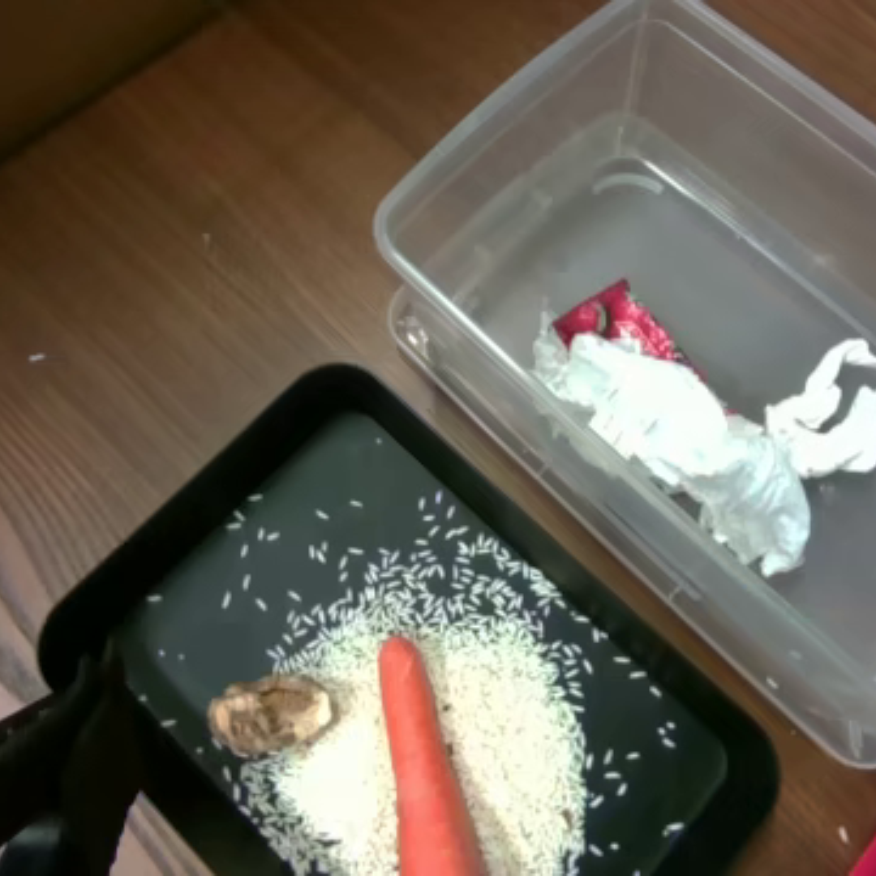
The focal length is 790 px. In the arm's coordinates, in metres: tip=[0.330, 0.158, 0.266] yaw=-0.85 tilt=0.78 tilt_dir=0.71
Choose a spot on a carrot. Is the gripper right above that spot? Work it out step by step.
Carrot: pixel (441, 828)
Going straight down, the gripper lands at: (498, 705)
Error right in the picture ≈ -0.022 m
Error up in the picture ≈ -0.047 m
Picture right, in the arm's axes = (cos(yaw), sin(yaw)) = (cos(-0.85), sin(-0.85)) = (0.660, -0.751)
Picture up, in the arm's axes = (-sin(yaw), cos(yaw)) = (0.751, 0.660)
Move = error right × picture right + error up × picture up = -0.022 × (0.660, -0.751) + (-0.047) × (0.751, 0.660) = (-0.050, -0.014) m
New position = tip + move = (0.330, 0.158) + (-0.050, -0.014) = (0.280, 0.144) m
Distance to move = √((-0.050)² + (-0.014)²) = 0.052 m
Lined up (within 0.02 m)? 0.052 ≥ 0.02, so no
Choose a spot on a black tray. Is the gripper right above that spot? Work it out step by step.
Black tray: pixel (337, 448)
Going straight down, the gripper lands at: (498, 705)
Error right in the picture ≈ -0.082 m
Error up in the picture ≈ 0.120 m
Picture right, in the arm's axes = (cos(yaw), sin(yaw)) = (cos(-0.85), sin(-0.85)) = (0.660, -0.751)
Picture up, in the arm's axes = (-sin(yaw), cos(yaw)) = (0.751, 0.660)
Move = error right × picture right + error up × picture up = -0.082 × (0.660, -0.751) + 0.120 × (0.751, 0.660) = (0.036, 0.141) m
New position = tip + move = (0.330, 0.158) + (0.036, 0.141) = (0.366, 0.299) m
Distance to move = √(0.036² + 0.141²) = 0.146 m
Lined up (within 0.02 m)? 0.146 ≥ 0.02, so no
